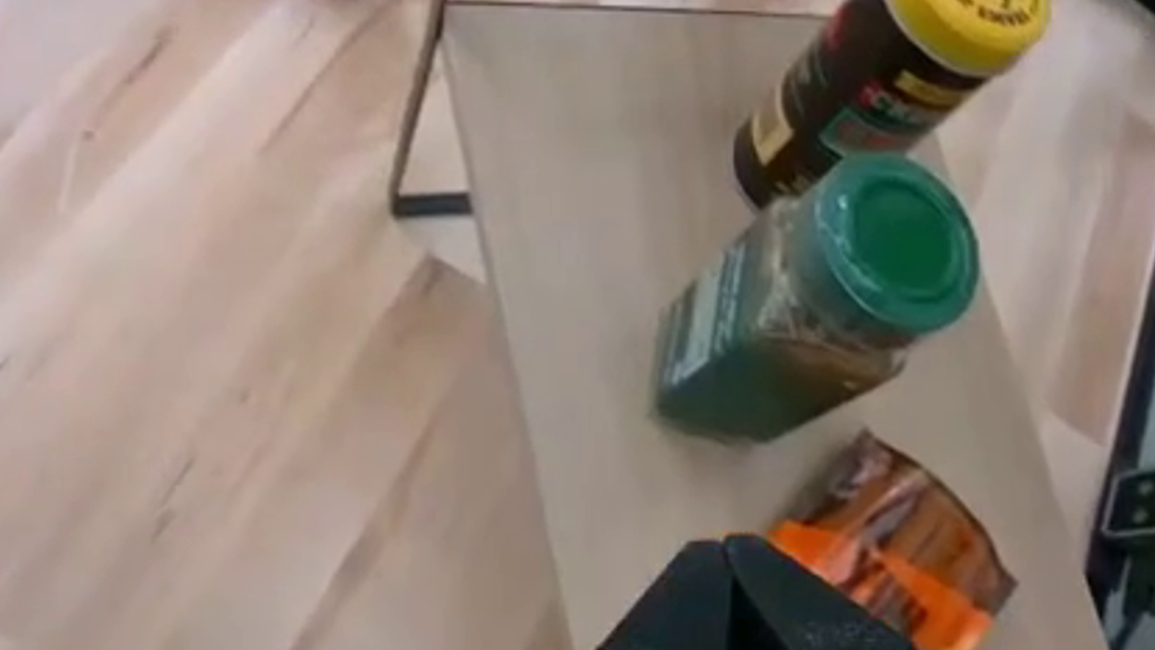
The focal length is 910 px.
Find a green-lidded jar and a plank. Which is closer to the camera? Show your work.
Green-lidded jar: pixel (832, 299), depth ≈ 22.5 cm
Plank: pixel (598, 271), depth ≈ 29.9 cm
Comparison: 22.5 < 29.9
Closer to the camera: green-lidded jar
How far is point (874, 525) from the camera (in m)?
0.277
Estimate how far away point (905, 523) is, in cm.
27.7
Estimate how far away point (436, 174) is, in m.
0.452
